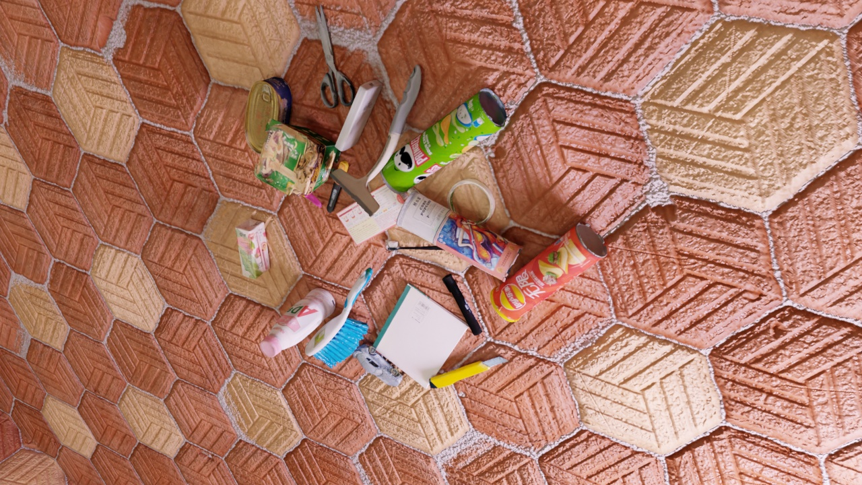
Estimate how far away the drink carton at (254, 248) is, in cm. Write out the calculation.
Edges: (249, 218), (258, 277)
Actual span parallel to the image plane ≈ 12.9 cm
Span in the image = √((258 − 249)² + (277 − 218)²) = 60 px
Focal length ≈ 620 px
Depth = focal length × actual span ÷ span in the image = 620 × 12.9 ÷ 60 = 133.3 cm
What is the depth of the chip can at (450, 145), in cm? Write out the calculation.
Edges: (386, 184), (502, 101)
Actual span parallel to the image plane ≈ 23.7 cm
Span in the image = √((502 − 386)² + (184 − 101)²) = 143 px
Depth = focal length × actual span ÷ span in the image = 620 × 23.7 ÷ 143 = 102.8 cm
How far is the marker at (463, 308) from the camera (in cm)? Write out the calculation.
Edges: (446, 275), (479, 334)
Actual span parallel to the image plane ≈ 13.0 cm
Span in the image = √((479 − 446)² + (334 − 275)²) = 68 px
Depth = focal length × actual span ÷ span in the image = 620 × 13.0 ÷ 68 = 118.5 cm
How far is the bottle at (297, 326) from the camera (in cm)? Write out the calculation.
Edges: (263, 354), (329, 292)
Actual span parallel to the image plane ≈ 18.7 cm
Span in the image = √((329 − 263)² + (354 − 292)²) = 91 px
Depth = focal length × actual span ÷ span in the image = 620 × 18.7 ÷ 91 = 127.4 cm
